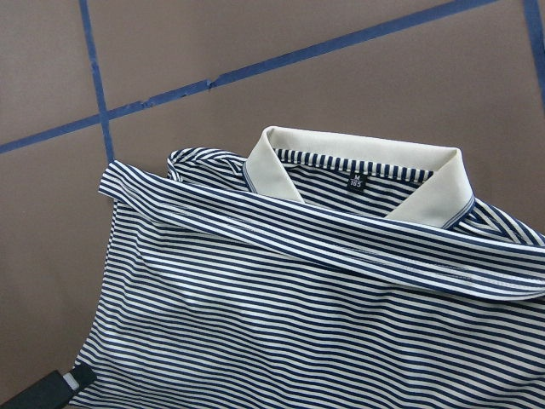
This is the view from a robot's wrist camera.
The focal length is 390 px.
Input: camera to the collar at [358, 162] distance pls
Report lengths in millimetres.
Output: 310
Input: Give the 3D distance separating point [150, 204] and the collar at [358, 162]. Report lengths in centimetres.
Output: 18.2
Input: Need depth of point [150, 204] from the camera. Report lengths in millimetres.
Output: 347
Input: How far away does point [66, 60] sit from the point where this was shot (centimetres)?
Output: 42.2
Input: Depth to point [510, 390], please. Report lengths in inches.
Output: 10.3
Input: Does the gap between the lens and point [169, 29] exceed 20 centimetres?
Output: Yes.
